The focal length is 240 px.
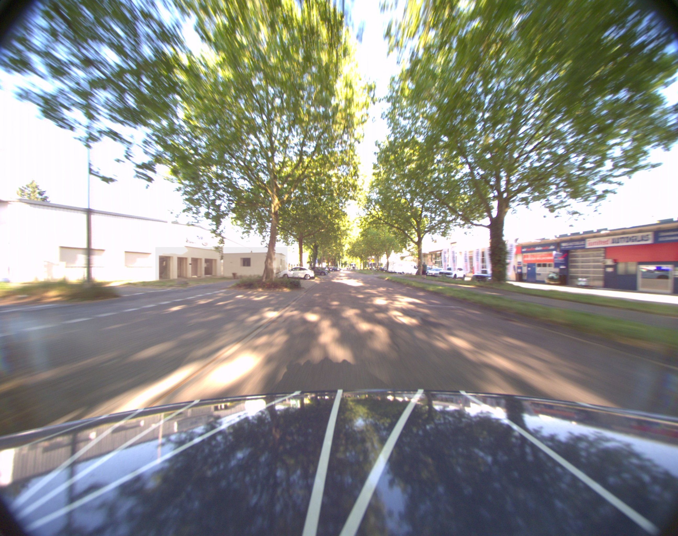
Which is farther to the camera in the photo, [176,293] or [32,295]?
[176,293]

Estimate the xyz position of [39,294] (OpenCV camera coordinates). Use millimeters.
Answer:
(-10635, 836, 8423)

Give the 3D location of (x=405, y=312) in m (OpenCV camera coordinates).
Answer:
(2.68, 1.71, 9.80)

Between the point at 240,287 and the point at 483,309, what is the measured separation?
1274cm

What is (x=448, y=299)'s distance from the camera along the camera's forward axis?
12479 mm

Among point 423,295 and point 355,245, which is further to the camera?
point 355,245

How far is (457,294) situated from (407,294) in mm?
3319

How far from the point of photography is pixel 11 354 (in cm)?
423

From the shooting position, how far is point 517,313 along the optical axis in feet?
27.8

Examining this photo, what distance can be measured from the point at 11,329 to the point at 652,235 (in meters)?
35.1

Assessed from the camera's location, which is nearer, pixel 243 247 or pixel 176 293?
pixel 176 293

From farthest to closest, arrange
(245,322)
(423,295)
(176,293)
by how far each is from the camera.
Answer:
1. (423,295)
2. (176,293)
3. (245,322)

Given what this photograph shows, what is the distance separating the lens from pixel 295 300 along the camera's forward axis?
12.1 meters

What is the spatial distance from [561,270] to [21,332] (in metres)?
37.8

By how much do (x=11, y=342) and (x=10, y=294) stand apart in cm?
664

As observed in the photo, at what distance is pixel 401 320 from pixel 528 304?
7027mm

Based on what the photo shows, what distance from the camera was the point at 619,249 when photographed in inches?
822

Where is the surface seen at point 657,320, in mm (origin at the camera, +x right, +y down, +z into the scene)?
(9583, 1514, 7189)

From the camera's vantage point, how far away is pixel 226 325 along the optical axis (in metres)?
6.83

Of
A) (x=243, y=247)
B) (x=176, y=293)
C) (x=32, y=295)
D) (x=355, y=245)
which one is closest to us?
(x=32, y=295)

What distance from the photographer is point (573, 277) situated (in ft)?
83.5

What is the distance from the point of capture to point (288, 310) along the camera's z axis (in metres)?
9.65

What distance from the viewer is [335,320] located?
27.7ft
